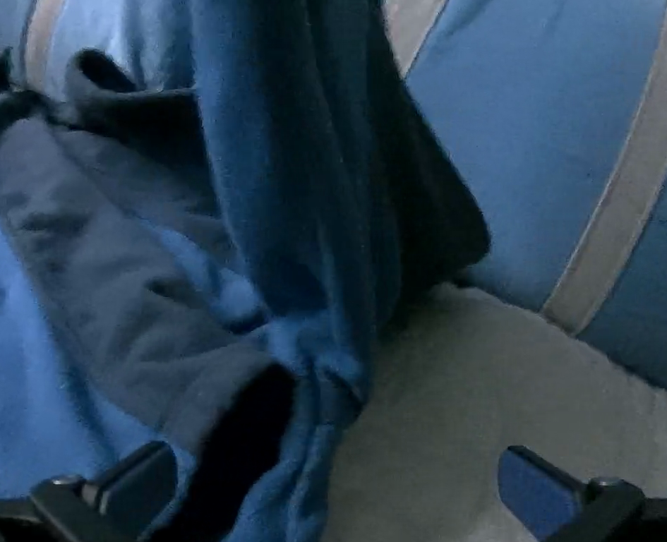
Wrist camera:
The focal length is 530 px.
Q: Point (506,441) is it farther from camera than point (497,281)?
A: no
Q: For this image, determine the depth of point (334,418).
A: Somewhere near 19.9 cm.
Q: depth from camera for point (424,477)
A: 24.4 cm, roughly.
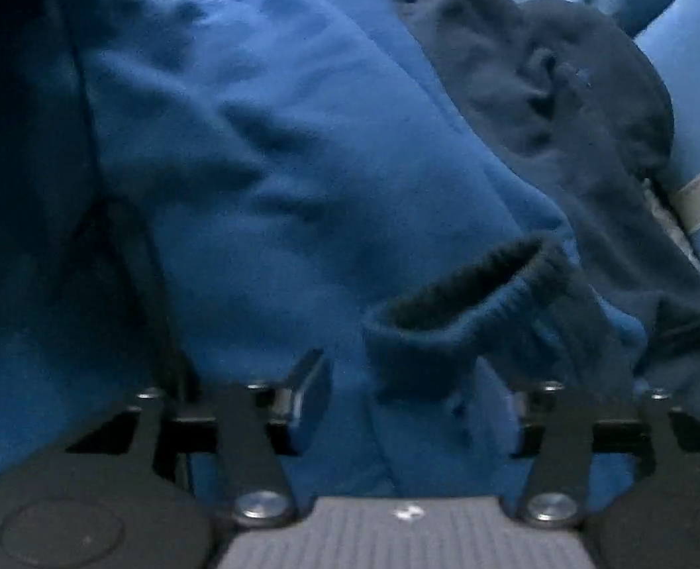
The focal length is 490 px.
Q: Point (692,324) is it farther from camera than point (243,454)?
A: yes
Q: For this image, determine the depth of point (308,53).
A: Somewhere near 26.1 cm.
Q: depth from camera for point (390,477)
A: 20.3 cm, roughly.
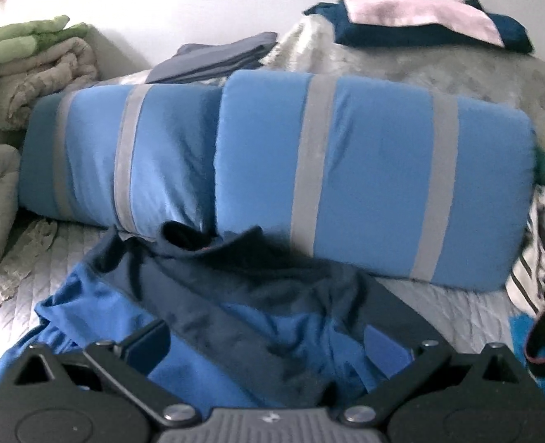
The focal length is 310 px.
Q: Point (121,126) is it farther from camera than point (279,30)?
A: no
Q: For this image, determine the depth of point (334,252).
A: Somewhere near 51.6 cm.
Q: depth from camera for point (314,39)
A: 52.2 cm, roughly.
